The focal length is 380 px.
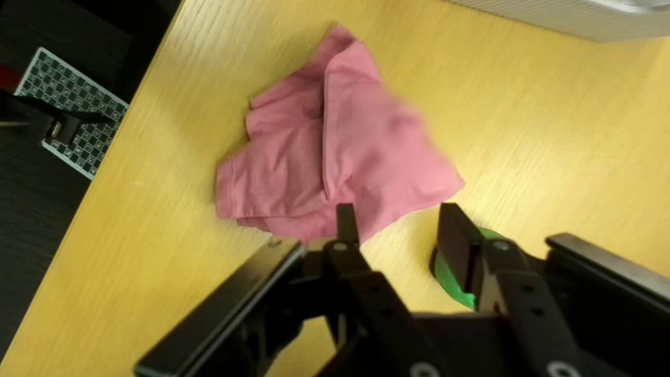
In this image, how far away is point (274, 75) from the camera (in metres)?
0.325

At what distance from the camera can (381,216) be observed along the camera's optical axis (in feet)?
0.935

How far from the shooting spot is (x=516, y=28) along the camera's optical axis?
36.4cm

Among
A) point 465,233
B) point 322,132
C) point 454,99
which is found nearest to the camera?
point 465,233

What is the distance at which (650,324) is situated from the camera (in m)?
0.094

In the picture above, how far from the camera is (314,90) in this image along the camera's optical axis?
31.9 cm

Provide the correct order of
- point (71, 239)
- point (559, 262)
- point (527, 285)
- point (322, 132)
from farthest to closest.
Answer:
point (71, 239) → point (322, 132) → point (559, 262) → point (527, 285)

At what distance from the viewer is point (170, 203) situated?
12.92 inches

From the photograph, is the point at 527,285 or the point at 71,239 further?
the point at 71,239

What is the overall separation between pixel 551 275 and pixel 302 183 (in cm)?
20.0

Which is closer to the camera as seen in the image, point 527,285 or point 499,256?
point 527,285

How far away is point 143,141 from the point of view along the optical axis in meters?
0.313

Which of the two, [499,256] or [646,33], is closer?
[499,256]

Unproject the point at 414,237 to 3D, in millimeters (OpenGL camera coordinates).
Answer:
(81, -49, -389)

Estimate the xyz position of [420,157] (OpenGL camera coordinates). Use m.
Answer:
(0.065, 0.024, -0.293)

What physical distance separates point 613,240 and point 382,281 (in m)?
0.466

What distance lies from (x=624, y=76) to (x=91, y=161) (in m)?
1.052

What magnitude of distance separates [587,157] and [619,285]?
370mm

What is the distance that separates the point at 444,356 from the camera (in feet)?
0.264

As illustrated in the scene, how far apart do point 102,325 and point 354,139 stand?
0.274 m

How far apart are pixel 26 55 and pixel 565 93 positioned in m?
1.102

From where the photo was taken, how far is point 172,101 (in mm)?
311

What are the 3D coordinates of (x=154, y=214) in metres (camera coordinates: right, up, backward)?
(-0.153, -0.022, -0.327)
